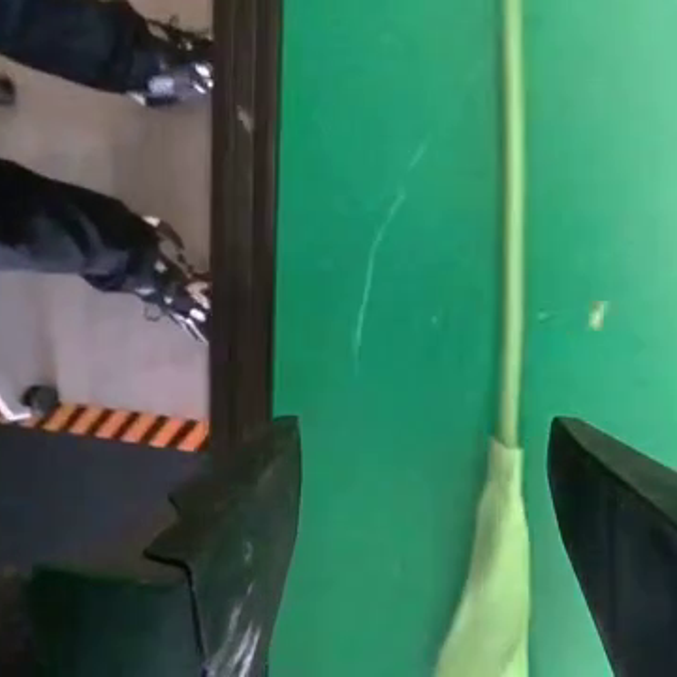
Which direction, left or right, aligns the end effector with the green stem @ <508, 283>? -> It's right for the green stem @ <508, 283>.
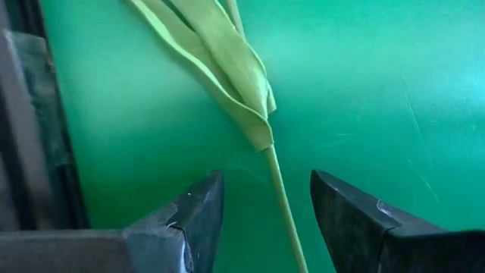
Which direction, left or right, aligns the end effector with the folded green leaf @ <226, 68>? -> It's left for the folded green leaf @ <226, 68>.
